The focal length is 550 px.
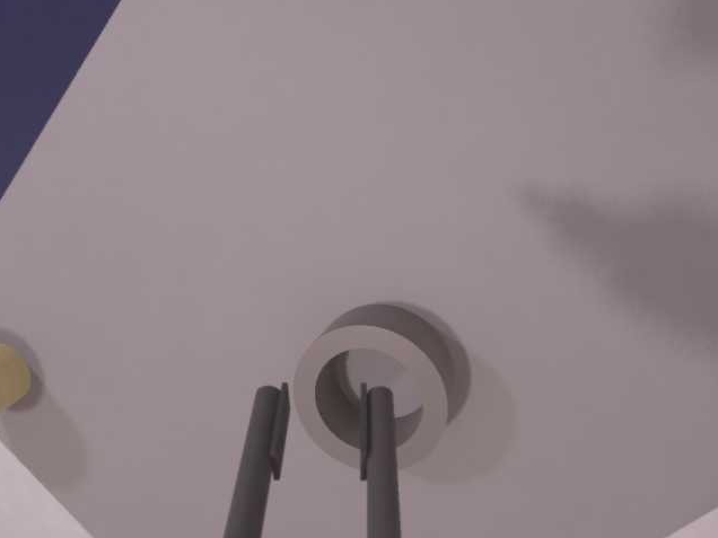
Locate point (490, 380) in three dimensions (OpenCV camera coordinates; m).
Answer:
(0.095, 0.081, 0.397)

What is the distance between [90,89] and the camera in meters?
0.429

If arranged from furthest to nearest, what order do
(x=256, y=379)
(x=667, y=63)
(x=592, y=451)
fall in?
(x=256, y=379), (x=592, y=451), (x=667, y=63)

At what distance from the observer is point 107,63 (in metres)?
0.420

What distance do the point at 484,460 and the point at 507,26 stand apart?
30.3cm

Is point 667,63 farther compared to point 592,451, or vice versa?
point 592,451

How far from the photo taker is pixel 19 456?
546mm

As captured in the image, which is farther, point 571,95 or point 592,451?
point 592,451

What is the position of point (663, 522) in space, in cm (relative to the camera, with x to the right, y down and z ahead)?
(21.4, 17.9, 38.8)

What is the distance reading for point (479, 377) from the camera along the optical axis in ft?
1.310

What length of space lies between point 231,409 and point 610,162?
344 mm

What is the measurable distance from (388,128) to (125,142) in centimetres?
21.1

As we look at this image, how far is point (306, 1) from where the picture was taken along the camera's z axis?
0.370 metres

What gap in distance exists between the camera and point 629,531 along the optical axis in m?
0.396

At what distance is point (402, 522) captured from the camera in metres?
0.445

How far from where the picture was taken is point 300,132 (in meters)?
0.392

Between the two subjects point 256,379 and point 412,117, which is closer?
point 412,117

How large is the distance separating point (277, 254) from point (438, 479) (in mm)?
215

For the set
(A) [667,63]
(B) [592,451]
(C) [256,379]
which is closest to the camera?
(A) [667,63]

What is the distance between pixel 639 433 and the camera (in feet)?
1.239

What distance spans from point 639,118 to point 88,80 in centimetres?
39.6

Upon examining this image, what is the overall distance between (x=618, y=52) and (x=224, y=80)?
0.262m

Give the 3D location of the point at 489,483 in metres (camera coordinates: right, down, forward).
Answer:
(0.098, 0.162, 0.417)
